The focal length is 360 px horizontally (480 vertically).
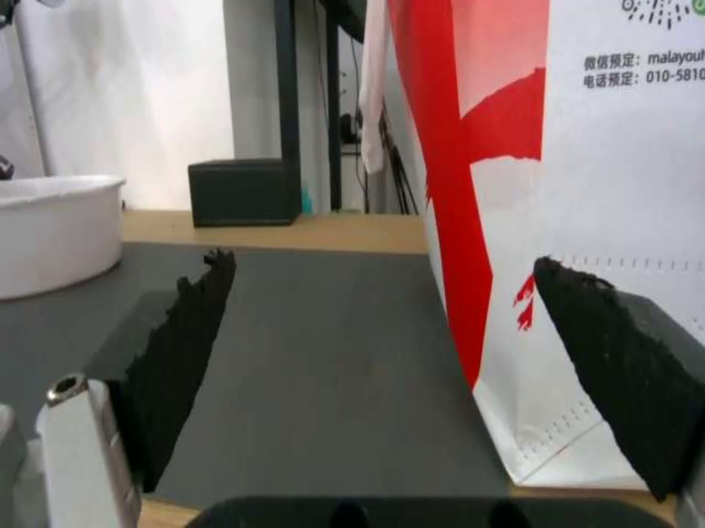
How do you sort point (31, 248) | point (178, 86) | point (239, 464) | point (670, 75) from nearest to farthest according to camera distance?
point (670, 75) < point (239, 464) < point (31, 248) < point (178, 86)

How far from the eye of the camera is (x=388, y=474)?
22.3 centimetres

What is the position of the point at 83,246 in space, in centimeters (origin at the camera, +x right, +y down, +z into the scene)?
(-35.0, -1.7, 46.8)

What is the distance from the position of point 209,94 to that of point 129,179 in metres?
0.286

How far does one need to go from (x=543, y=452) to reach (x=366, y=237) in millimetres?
481

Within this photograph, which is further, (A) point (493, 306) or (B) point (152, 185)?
(B) point (152, 185)

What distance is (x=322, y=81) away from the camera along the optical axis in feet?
4.772

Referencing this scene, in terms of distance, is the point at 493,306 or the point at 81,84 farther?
the point at 81,84

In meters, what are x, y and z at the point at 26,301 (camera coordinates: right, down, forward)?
(-0.411, 0.036, 0.454)

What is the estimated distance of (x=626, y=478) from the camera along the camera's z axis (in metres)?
0.192

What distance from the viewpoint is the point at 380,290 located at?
458mm

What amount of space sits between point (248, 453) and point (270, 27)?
0.970 metres

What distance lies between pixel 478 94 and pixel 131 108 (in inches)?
37.50

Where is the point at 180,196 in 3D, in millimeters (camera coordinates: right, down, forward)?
(-433, -129, 909)

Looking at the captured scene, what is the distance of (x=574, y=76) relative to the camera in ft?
0.549

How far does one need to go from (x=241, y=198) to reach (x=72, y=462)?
2.267 feet

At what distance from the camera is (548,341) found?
0.190 metres

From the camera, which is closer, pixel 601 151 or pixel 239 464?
pixel 601 151

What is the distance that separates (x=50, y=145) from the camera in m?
0.944

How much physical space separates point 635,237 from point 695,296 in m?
0.036

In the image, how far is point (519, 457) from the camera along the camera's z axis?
20.7 centimetres

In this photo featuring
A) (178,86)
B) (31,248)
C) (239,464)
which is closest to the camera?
(239,464)

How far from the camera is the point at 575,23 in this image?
0.165m
